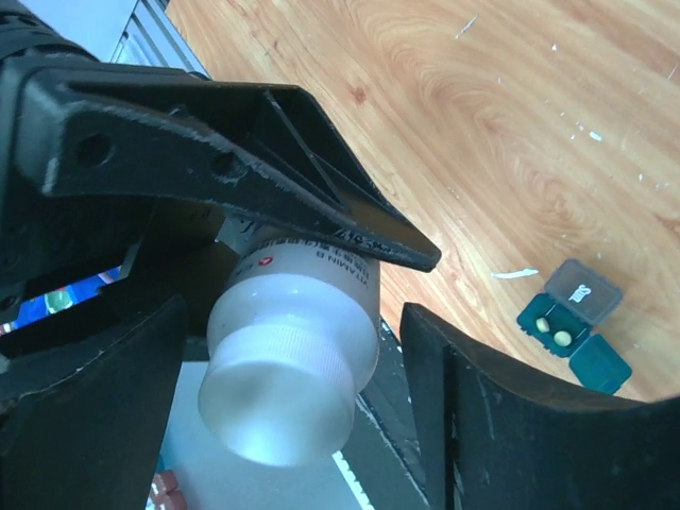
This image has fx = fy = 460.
Checking the thin white scrap at (528,271) against the white cap, the one with less depth is the white cap.
The white cap has a width of 3.7 centimeters.
